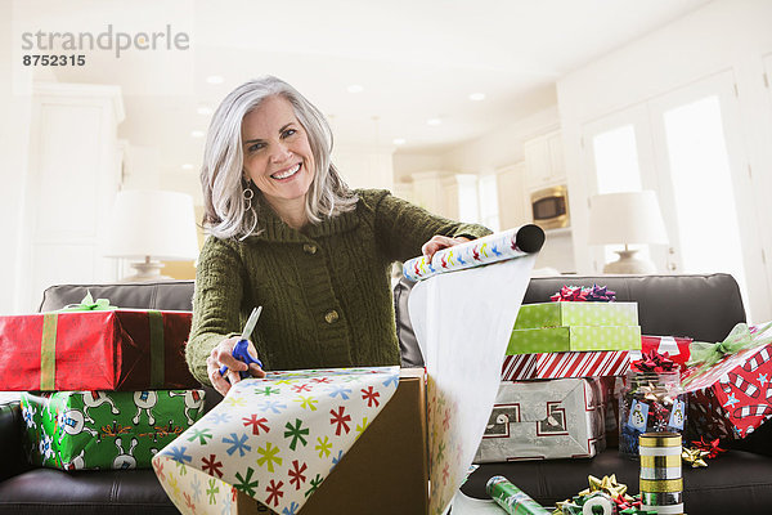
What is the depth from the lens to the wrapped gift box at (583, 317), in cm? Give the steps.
Edge pixels: (517, 315), (638, 312)
Real size parallel to the image plane ≈ 26.3 cm
Apparent size = sqrt((638 - 517)^2 + (315 - 312)^2) = 121 px
Focal length ≈ 620 px
Depth = focal length * real size / apparent size = 620 * 26.3 / 121 = 134.8 cm
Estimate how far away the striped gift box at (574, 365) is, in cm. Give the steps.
Edge pixels: (502, 368), (631, 362)
Real size parallel to the image plane ≈ 27.1 cm
Apparent size = sqrt((631 - 502)^2 + (368 - 362)^2) = 129 px
Depth = focal length * real size / apparent size = 620 * 27.1 / 129 = 130.2 cm
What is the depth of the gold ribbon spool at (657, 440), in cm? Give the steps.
Edge pixels: (638, 440), (681, 440)
Real size parallel to the image plane ≈ 4.8 cm
Apparent size = 681 - 638 = 43 px
Depth = focal length * real size / apparent size = 620 * 4.8 / 43 = 69.2 cm
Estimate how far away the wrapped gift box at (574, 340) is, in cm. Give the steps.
Edge pixels: (509, 341), (641, 336)
Real size parallel to the image plane ≈ 28.1 cm
Apparent size = sqrt((641 - 509)^2 + (341 - 336)^2) = 132 px
Depth = focal length * real size / apparent size = 620 * 28.1 / 132 = 132.0 cm
